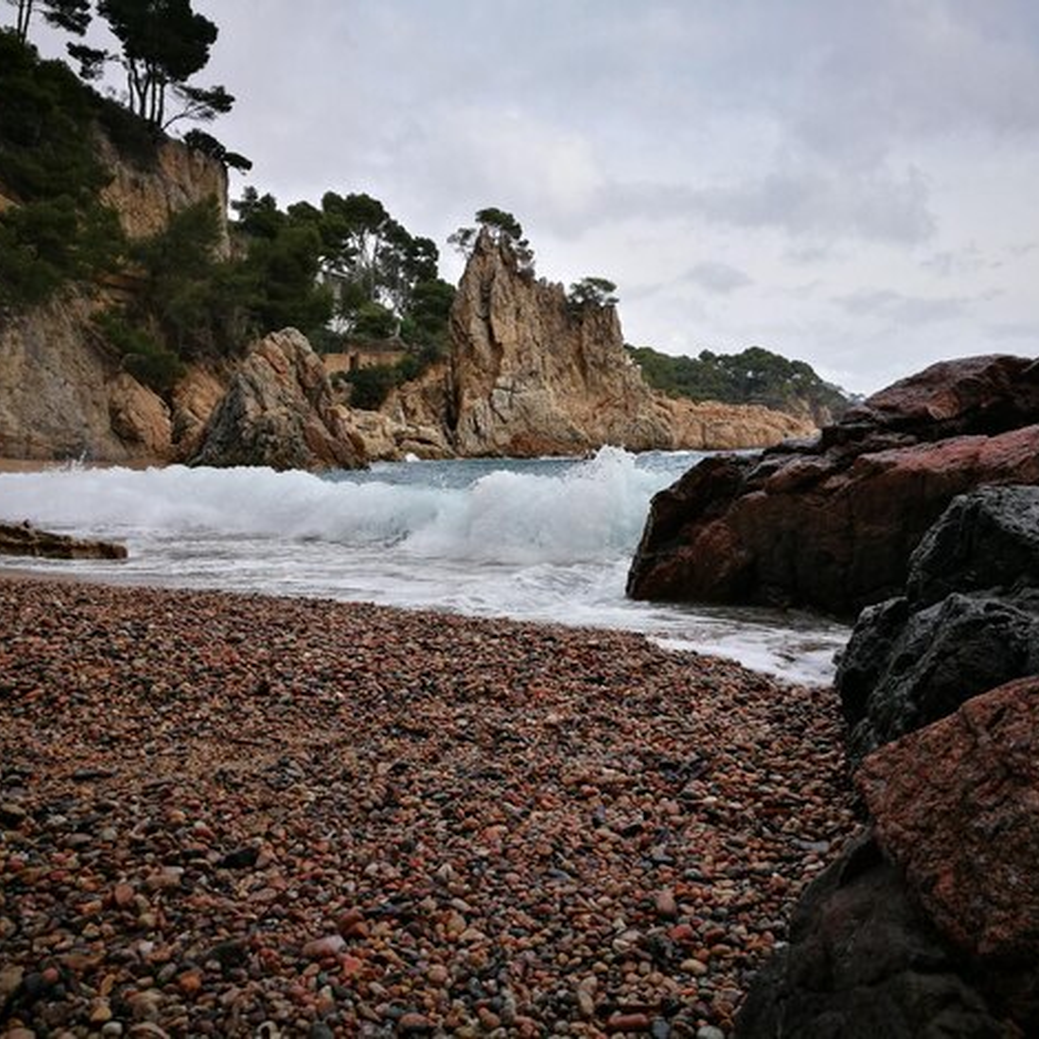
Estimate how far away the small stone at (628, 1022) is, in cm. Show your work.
Edges: (605, 1024), (650, 1021)
Physical size ≈ 11.5 cm
Apparent size = sqrt((650 - 605)^2 + (1024 - 1021)^2) = 45 px
Focal length ≈ 820 px
Distance = focal length * physical size / apparent size = 820 * 11.5 / 45 = 209.6 cm
